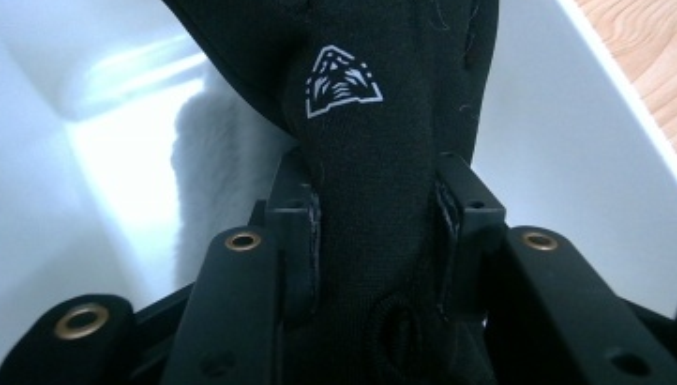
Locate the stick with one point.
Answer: I'd need a view that shows the stick, and this one doesn't.
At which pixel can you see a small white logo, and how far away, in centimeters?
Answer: column 342, row 81, 9cm
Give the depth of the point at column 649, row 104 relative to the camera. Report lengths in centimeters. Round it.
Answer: The point at column 649, row 104 sits about 27cm away.
